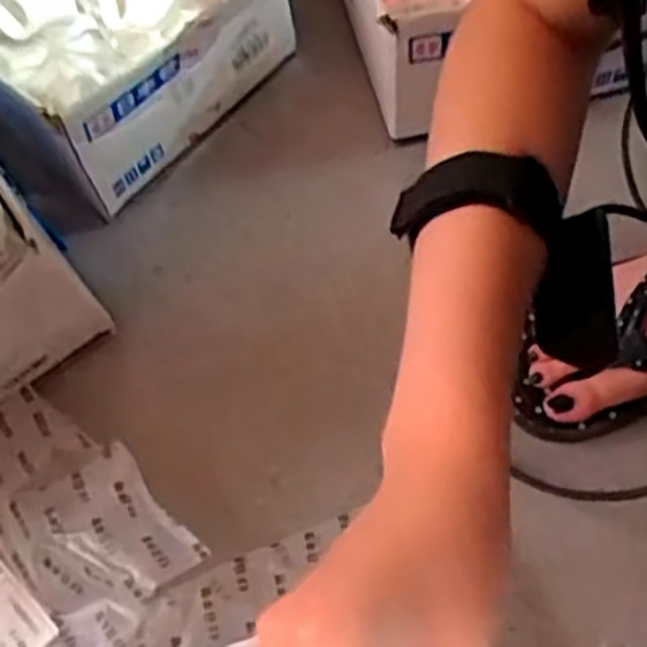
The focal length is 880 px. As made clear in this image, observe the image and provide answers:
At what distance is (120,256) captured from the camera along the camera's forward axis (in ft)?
1.988

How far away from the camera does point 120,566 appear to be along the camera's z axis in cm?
44.4

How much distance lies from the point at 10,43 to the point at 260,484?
0.351m

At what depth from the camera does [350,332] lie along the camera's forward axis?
1.909ft

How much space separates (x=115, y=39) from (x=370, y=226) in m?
0.208

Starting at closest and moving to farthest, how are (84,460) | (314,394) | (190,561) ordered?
(190,561)
(84,460)
(314,394)

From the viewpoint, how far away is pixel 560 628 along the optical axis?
0.476 metres

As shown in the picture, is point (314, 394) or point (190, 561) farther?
point (314, 394)

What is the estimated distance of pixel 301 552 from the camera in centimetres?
46.8

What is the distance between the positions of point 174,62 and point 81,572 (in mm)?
312

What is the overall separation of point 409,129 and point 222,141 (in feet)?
0.440

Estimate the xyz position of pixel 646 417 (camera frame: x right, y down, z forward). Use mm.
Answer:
(198, 58, 522)

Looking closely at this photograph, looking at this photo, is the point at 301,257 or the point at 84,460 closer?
the point at 84,460

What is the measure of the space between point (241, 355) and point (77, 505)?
0.151 metres

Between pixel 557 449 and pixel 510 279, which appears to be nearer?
pixel 510 279

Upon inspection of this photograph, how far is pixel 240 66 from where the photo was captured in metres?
0.643

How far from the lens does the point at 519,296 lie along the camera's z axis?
1.059 feet

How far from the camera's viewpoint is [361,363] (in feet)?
1.876

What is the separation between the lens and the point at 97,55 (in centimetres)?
60.0

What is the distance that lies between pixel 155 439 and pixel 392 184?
0.788 feet

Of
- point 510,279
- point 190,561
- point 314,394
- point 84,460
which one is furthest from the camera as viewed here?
point 314,394

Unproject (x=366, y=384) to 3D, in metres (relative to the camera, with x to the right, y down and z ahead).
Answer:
(0.028, 0.040, 0.567)

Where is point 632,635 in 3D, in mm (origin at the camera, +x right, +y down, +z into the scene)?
(174, 176, 475)
